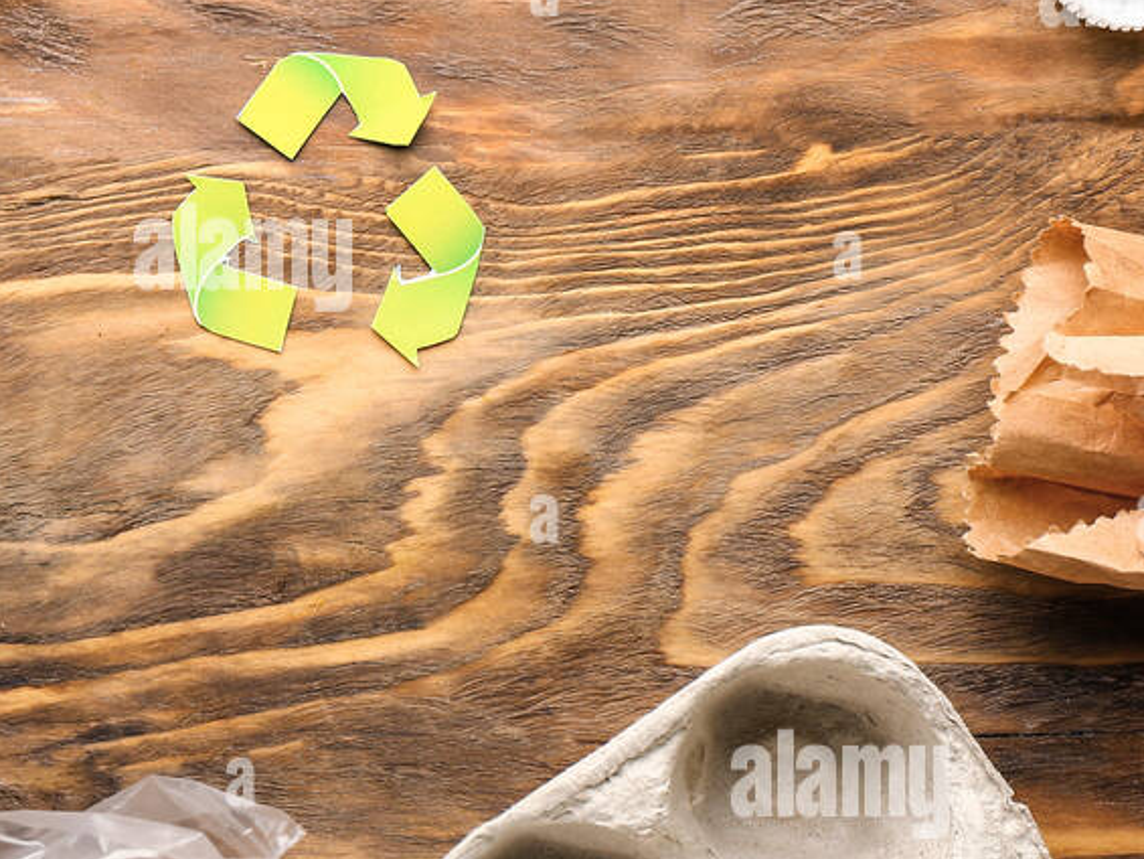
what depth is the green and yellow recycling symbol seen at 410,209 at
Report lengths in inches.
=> Roughly 14.2 in from the viewpoint.
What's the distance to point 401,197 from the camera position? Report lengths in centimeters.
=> Roughly 36.2 cm from the viewpoint.
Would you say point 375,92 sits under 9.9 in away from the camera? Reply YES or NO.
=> NO.
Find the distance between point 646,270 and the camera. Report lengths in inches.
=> Somewhere near 14.3 in.
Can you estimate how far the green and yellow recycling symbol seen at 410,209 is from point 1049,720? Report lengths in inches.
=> 5.2 in
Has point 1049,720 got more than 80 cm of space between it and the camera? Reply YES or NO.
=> NO.
